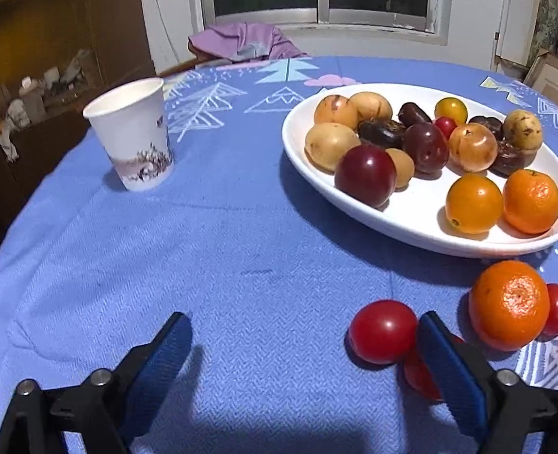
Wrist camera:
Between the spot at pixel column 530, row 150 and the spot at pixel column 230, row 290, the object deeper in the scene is the spot at pixel column 530, row 150.
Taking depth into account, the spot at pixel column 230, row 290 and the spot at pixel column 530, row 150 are 27.9cm apart.
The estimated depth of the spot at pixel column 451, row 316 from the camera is 13.6cm.
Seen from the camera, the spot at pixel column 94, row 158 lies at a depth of 29.7cm.
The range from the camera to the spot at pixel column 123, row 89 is 22.7cm.
